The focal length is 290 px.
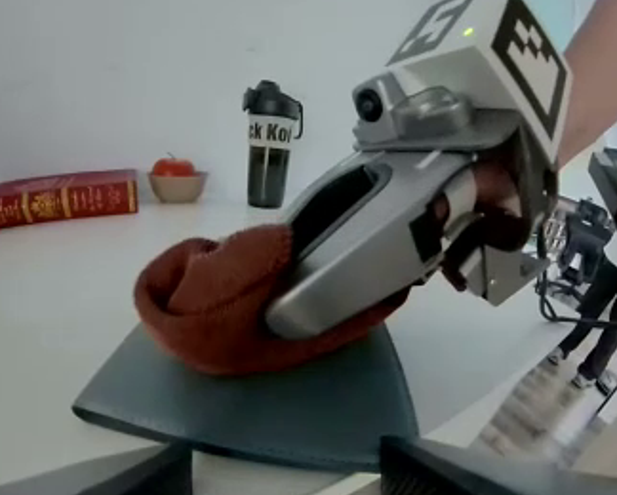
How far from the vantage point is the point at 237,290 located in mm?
109

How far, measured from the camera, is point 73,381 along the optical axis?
4.24 inches

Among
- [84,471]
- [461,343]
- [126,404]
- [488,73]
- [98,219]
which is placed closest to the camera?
[84,471]

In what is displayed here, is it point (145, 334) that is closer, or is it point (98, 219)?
point (145, 334)

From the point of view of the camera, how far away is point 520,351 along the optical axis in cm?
21.3

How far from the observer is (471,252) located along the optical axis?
6.04 inches

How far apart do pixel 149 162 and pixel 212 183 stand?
0.463 ft

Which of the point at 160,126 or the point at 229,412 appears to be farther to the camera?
the point at 160,126

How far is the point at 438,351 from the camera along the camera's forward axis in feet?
0.63

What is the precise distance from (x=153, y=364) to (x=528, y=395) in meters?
2.09

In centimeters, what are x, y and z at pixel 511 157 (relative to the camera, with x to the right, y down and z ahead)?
(9.7, -4.7, 12.6)

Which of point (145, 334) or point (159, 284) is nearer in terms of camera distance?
point (159, 284)

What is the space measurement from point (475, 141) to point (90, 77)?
630 millimetres

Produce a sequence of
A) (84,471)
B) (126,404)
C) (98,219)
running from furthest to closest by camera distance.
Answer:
(98,219)
(126,404)
(84,471)

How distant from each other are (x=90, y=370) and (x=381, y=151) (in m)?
0.20

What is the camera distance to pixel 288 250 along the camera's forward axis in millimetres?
119

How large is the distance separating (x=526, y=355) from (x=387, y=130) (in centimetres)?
21.8

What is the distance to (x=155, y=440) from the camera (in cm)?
8.8

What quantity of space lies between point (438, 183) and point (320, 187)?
6.3cm

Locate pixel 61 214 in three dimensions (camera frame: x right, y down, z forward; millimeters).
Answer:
(-356, -65, 342)

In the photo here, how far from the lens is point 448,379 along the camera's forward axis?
0.16m

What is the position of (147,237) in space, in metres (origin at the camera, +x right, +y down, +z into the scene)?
(-0.195, -0.019, 0.323)

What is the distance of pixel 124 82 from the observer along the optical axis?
47.0 centimetres
